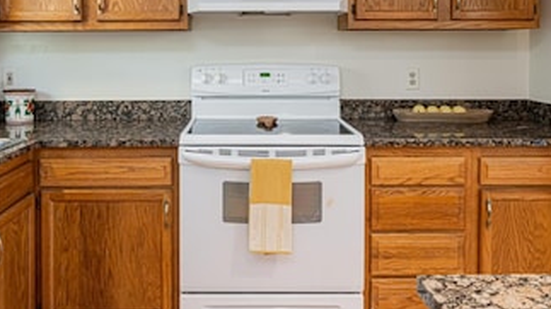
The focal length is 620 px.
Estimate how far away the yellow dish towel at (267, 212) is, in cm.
250.4
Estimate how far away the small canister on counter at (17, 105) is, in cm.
306.8
